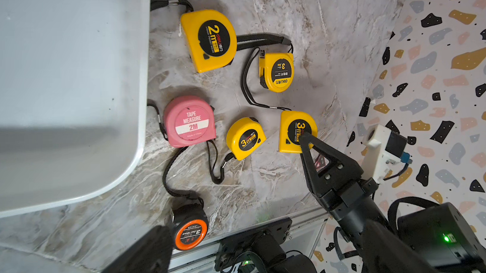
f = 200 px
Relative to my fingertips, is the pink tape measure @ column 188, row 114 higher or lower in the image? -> higher
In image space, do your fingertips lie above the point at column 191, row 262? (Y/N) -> Y
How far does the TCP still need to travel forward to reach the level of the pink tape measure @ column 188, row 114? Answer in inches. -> roughly 6.1 in
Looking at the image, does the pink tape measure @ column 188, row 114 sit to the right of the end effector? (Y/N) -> N
